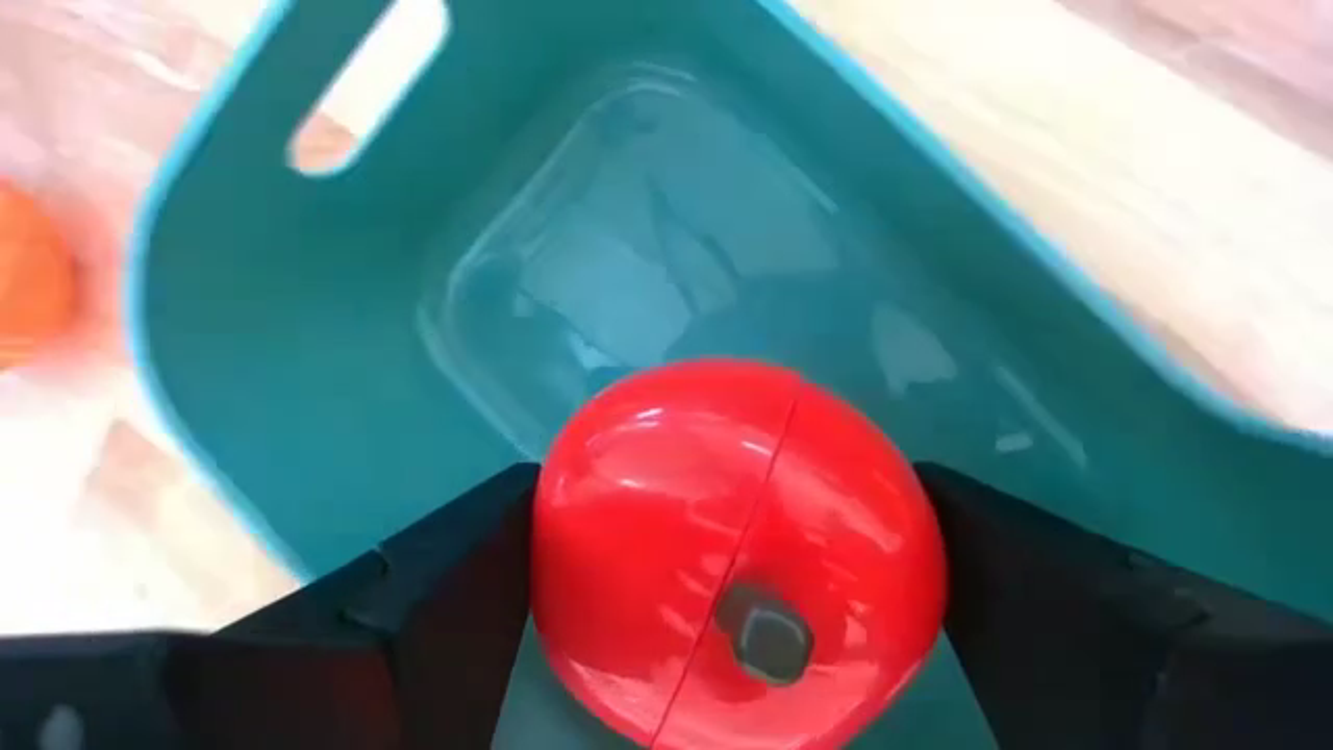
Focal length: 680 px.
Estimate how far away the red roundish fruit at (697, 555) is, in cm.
8.6
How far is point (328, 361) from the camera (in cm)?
11.8
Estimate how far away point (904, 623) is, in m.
0.078
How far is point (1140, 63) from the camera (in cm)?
11.4
